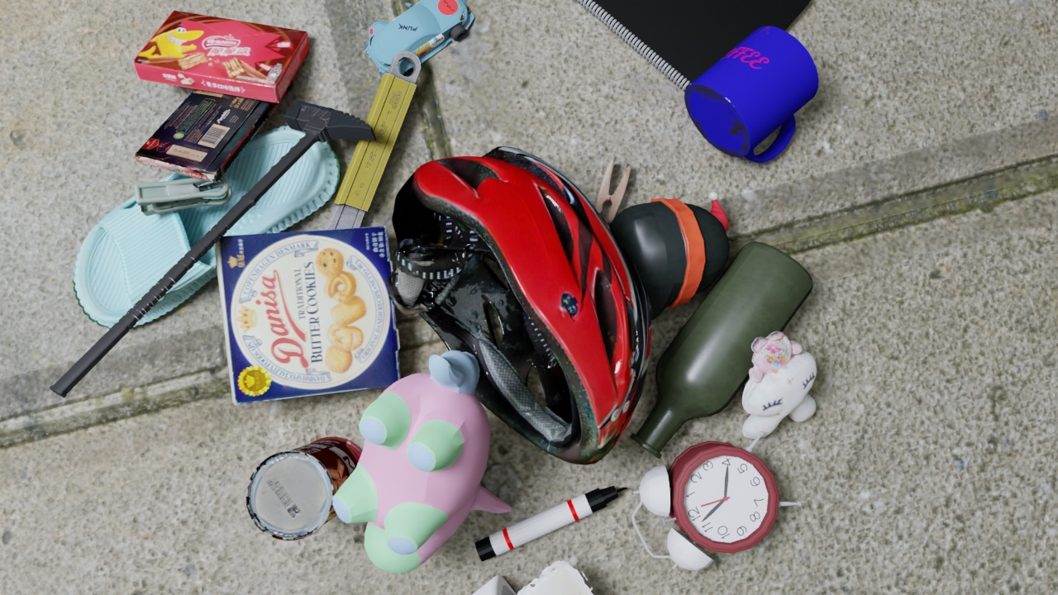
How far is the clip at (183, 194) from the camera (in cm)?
65.2
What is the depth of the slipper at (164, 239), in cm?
69.3
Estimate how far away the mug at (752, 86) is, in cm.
68.3
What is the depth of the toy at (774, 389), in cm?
65.3
